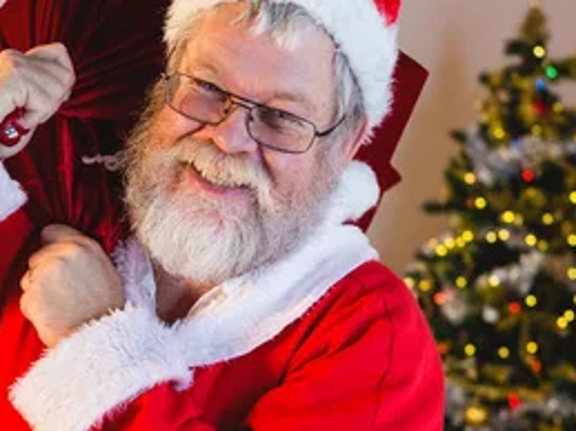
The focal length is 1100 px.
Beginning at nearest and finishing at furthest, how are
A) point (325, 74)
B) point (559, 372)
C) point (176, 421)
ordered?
point (176, 421)
point (325, 74)
point (559, 372)

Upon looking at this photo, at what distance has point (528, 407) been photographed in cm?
318

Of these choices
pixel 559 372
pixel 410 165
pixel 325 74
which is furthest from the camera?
pixel 410 165

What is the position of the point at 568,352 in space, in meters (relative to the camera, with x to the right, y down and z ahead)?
(0.79, 0.39, 3.22)

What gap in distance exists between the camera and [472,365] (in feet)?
10.6

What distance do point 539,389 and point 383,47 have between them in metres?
2.07

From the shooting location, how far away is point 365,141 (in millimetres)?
1389

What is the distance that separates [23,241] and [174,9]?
0.33 meters

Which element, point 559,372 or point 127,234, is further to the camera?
point 559,372

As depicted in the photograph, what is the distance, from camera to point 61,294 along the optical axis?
1119 millimetres

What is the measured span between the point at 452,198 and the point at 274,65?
225 centimetres

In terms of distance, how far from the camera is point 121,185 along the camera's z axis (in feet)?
4.38

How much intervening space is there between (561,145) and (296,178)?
7.35ft

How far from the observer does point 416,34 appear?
400 cm

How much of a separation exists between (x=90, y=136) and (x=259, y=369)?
0.38 m

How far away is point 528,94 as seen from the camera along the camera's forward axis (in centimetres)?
337

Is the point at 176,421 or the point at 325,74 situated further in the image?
the point at 325,74

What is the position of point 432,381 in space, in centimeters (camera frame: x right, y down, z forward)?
(15, 18, 118)

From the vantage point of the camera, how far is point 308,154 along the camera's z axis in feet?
4.06

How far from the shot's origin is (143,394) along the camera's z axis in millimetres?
1044

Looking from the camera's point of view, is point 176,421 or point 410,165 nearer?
point 176,421

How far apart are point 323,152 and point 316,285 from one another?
157mm

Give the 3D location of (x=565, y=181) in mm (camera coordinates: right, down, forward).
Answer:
(798, -96, 3303)
